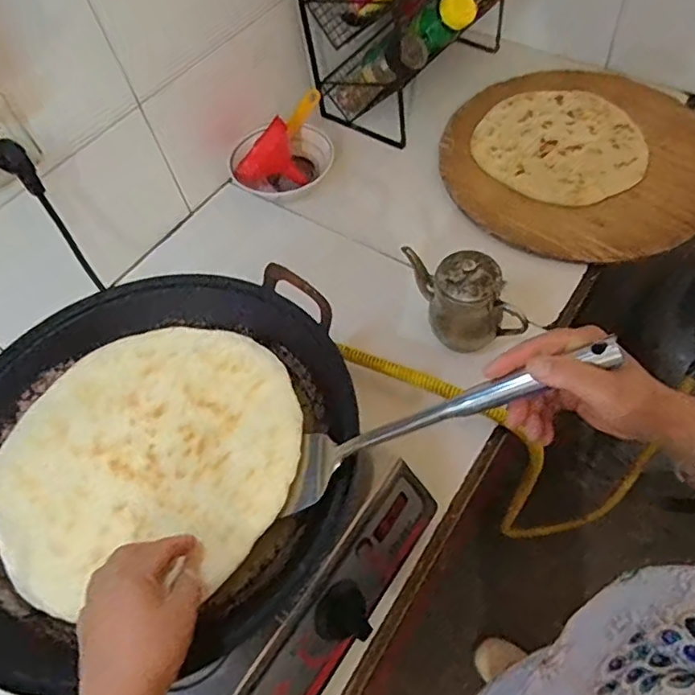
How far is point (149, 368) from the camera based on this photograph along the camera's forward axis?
625 millimetres

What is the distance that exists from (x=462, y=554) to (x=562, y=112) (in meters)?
0.95

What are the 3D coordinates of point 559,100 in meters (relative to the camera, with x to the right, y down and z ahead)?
(0.370, -0.431, 0.975)

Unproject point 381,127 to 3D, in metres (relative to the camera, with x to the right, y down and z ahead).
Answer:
(0.061, -0.381, 1.000)

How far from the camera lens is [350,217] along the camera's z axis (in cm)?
93.3

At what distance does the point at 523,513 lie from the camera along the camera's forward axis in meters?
1.29

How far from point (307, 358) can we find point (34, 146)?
0.42 m

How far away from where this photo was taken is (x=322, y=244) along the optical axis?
900mm

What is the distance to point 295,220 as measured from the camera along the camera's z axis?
0.93 m

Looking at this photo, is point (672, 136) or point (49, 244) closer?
point (49, 244)

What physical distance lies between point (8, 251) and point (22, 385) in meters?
0.21

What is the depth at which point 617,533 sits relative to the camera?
1.21 metres

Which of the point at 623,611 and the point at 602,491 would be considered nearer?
the point at 623,611

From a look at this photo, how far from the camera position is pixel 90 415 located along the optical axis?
0.60 meters

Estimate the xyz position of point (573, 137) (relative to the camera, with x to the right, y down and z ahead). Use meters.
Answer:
(0.371, -0.343, 0.916)

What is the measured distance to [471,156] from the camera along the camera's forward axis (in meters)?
0.94

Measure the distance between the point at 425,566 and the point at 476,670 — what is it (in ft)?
2.53

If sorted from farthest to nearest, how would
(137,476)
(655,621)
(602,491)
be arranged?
(602,491) → (137,476) → (655,621)

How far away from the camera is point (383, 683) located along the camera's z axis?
1.28 meters

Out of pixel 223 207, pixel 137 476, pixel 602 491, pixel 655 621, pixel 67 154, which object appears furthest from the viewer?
pixel 602 491

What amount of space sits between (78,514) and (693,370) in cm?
94.5

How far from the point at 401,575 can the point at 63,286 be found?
0.56m

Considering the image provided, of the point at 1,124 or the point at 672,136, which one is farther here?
the point at 672,136
